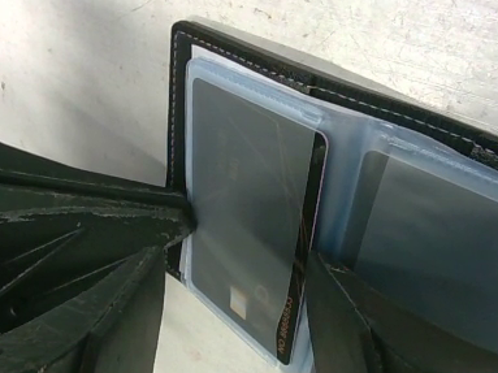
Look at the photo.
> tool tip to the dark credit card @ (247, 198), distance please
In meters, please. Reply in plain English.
Straight-line range from the fingertips to the dark credit card @ (247, 198): 0.023 m.
